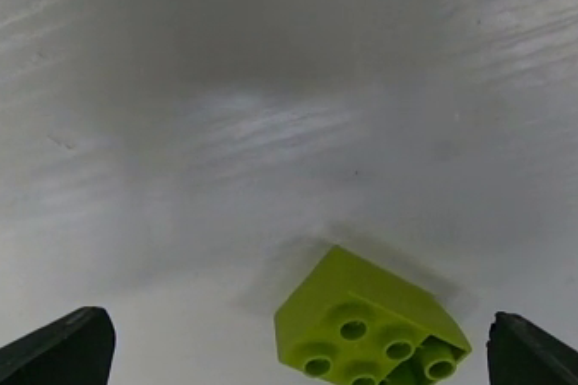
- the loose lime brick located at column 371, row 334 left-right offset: 0.02 m right
